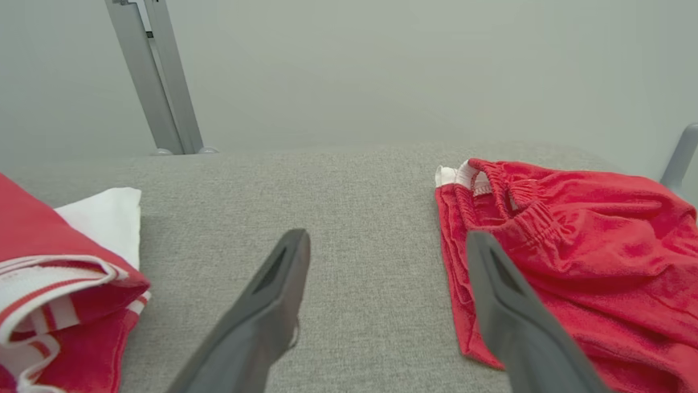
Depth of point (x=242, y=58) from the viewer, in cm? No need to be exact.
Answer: It's 63 cm away.
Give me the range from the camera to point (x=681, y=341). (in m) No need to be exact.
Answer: 0.17 m or so.
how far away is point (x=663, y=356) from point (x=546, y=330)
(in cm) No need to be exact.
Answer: roughly 15 cm
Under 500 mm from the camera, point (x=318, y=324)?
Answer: yep
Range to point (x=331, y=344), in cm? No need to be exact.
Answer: It's roughly 20 cm from the lens.
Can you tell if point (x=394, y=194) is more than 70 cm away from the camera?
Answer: nope
